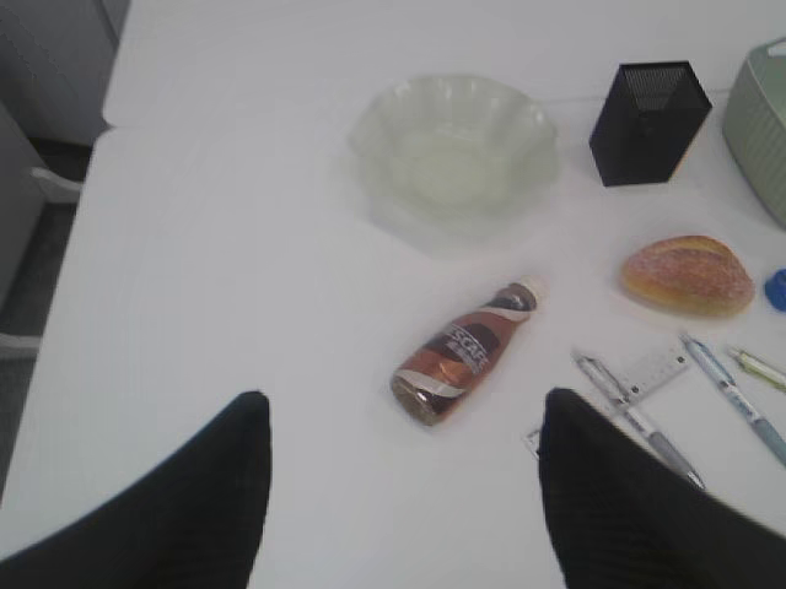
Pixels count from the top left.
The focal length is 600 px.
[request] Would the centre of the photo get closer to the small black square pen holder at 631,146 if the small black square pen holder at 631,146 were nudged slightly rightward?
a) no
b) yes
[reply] a
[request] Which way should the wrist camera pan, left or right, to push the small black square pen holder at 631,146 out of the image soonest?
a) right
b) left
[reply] b
